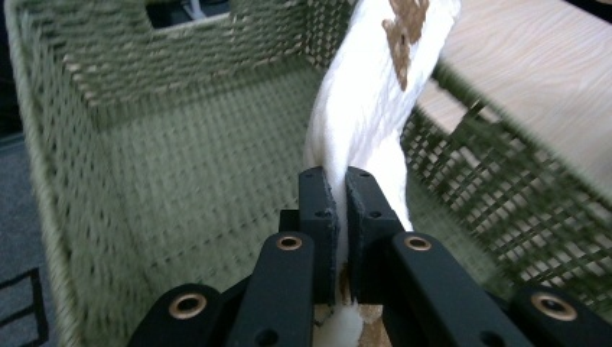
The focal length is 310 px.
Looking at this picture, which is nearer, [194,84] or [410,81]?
[410,81]

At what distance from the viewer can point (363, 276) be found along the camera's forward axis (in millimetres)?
79

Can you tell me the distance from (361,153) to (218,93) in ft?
0.921

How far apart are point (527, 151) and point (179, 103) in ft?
1.046

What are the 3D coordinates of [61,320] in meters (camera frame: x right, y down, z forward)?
(-0.091, 0.055, 0.117)

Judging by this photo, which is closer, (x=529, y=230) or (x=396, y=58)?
(x=396, y=58)

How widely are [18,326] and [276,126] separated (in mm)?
1068

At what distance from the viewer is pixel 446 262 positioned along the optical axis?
0.064 meters

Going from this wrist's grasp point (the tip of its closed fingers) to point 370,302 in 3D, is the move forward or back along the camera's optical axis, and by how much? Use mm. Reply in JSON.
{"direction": "back", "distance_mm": 32}

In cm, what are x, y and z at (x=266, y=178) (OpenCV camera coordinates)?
(-3.6, 0.5, 29.3)

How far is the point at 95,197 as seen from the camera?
208 millimetres

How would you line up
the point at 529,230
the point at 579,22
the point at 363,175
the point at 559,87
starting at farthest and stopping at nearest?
the point at 579,22, the point at 559,87, the point at 529,230, the point at 363,175

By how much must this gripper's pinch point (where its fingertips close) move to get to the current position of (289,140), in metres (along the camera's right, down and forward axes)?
(-0.026, -0.039, 0.208)

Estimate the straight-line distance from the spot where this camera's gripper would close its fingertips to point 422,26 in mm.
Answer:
107

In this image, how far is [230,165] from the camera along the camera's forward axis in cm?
29.8

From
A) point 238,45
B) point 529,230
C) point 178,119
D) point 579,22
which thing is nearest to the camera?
point 529,230

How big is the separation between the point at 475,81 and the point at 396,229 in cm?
42.2

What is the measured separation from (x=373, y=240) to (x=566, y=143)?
412 mm

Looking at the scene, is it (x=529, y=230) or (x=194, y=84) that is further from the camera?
(x=194, y=84)

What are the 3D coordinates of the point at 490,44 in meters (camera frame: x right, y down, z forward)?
(0.286, -0.198, 0.477)

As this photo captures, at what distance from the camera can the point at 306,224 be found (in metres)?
0.076

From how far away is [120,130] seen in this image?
0.312 meters

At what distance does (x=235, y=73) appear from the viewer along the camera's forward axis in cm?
37.5

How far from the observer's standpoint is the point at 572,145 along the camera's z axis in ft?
1.194

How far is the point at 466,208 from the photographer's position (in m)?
0.264

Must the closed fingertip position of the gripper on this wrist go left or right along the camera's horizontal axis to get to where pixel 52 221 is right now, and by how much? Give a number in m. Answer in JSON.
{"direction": "left", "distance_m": 0.124}

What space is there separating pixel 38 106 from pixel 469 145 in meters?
0.288
